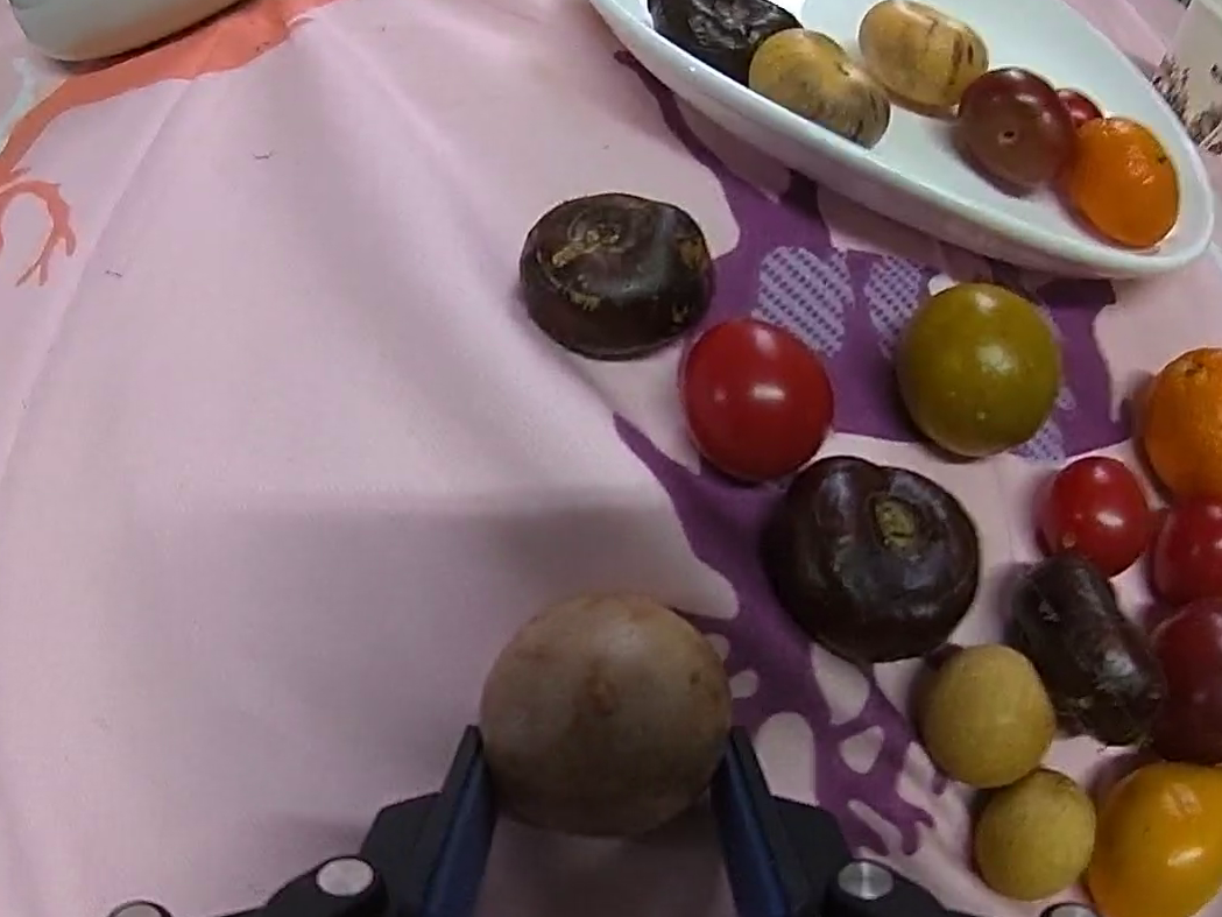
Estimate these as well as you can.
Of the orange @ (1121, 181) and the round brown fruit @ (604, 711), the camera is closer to the round brown fruit.
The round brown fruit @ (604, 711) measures 40mm across.
